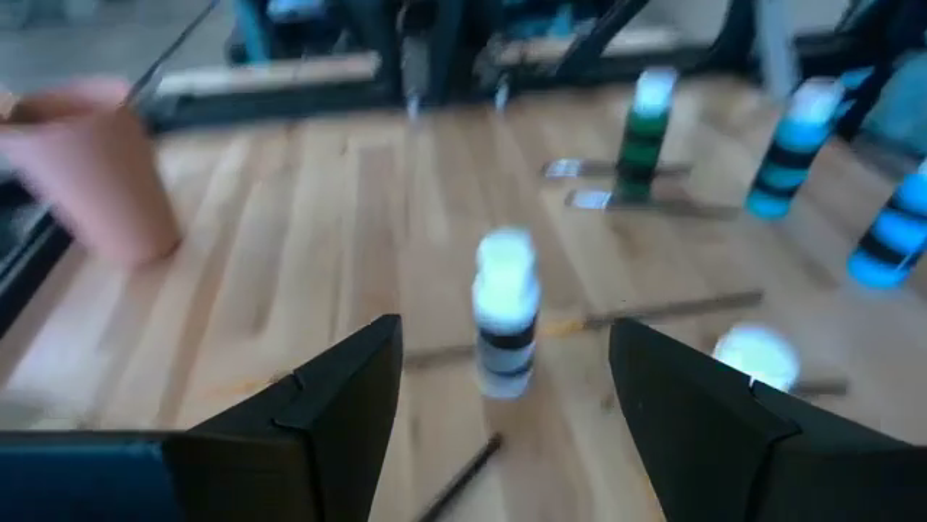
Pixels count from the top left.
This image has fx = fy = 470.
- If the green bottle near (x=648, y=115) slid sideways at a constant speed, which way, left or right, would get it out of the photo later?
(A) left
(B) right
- A
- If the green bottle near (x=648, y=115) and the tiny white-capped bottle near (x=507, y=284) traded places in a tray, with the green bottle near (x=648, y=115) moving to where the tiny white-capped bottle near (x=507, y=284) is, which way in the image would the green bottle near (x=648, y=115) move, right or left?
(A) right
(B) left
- B
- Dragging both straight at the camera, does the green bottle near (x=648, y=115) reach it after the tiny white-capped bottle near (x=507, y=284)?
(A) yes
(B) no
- A
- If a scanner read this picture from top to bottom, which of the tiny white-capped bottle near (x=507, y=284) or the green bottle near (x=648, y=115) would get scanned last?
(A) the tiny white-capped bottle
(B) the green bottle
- A
